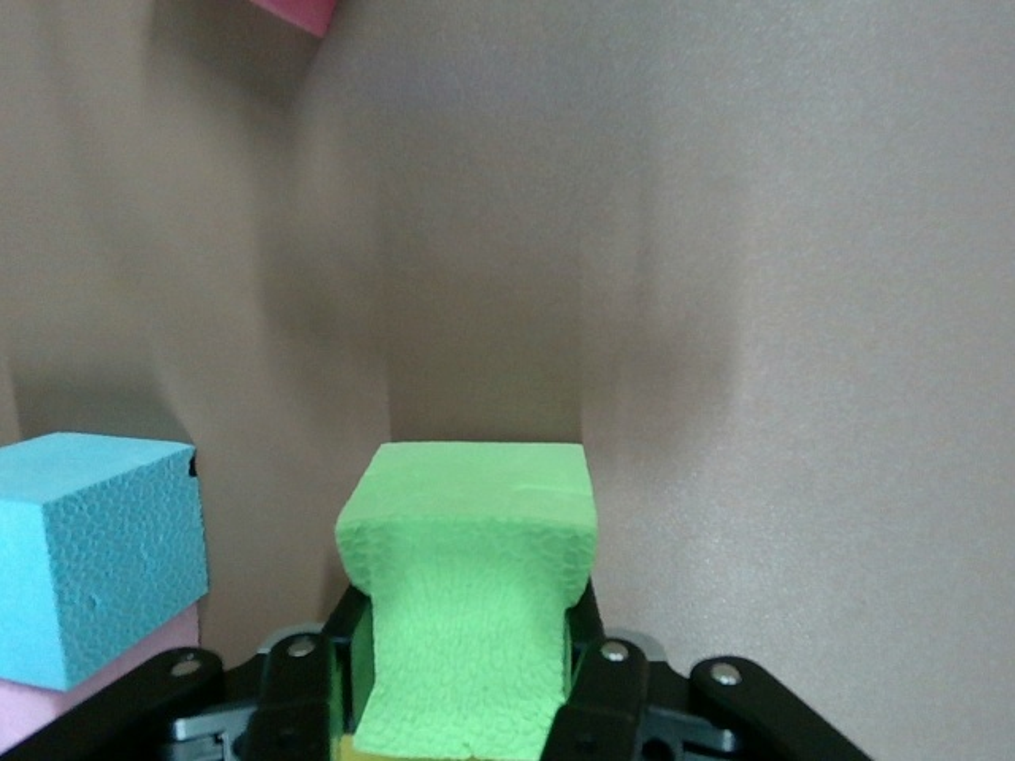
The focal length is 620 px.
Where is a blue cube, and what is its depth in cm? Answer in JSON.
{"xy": [95, 557], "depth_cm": 18.1}
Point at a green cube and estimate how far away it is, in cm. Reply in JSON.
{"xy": [470, 601], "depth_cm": 14.3}
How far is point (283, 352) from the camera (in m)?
0.204
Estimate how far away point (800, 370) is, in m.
0.170
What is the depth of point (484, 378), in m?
0.191
